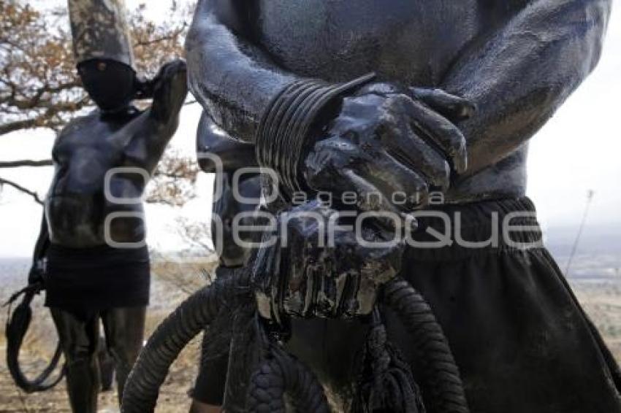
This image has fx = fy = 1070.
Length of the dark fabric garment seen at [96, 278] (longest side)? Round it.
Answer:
0.4 m
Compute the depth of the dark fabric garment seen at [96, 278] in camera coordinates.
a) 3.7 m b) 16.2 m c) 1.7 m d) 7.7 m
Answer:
a
